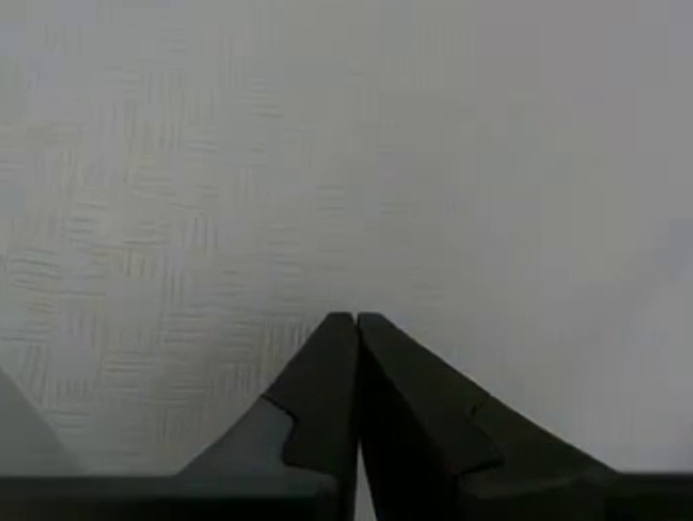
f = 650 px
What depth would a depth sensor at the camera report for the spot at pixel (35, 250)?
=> Roughly 11.1 cm.
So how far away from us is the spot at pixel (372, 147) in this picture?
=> Around 12.4 cm.
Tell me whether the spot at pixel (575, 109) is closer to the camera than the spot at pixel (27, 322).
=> nope
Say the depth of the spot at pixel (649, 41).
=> Maybe 13.7 cm.
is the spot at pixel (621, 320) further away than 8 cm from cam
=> yep
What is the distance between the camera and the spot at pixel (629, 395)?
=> The camera is 12.7 cm from the spot at pixel (629, 395).
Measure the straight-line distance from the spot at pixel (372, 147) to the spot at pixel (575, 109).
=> Approximately 4.2 cm.
